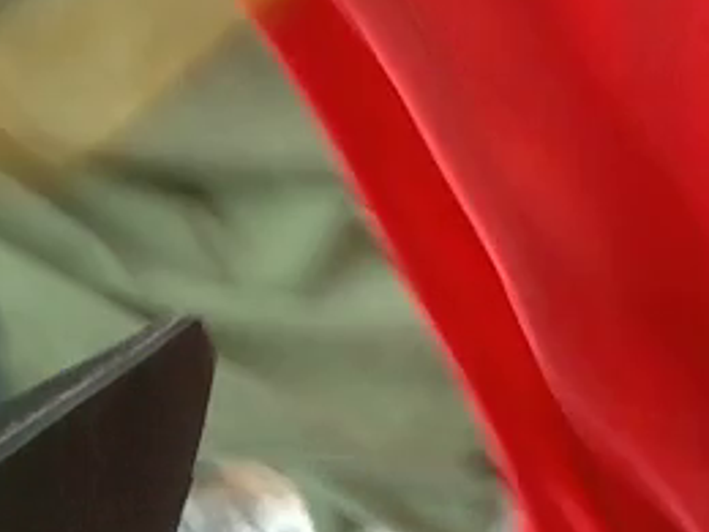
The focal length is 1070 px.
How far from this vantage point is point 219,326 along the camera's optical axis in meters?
0.33

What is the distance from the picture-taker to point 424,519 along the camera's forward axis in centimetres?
41.0

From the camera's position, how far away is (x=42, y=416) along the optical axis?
0.365 feet

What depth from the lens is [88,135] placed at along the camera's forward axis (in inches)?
13.05

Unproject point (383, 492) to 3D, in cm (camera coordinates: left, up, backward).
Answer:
(-1.2, -8.2, -39.7)

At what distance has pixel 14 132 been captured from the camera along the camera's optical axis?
32.2 centimetres

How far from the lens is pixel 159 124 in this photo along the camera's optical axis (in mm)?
341

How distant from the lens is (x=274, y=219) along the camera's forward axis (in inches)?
14.23

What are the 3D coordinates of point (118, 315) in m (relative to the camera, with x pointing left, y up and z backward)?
(0.065, -0.013, -0.316)

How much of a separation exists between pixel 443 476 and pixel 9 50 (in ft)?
0.67

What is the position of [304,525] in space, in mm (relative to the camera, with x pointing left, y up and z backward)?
(22, -125, -535)

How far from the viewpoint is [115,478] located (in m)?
0.13

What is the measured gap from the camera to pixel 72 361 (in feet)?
1.01
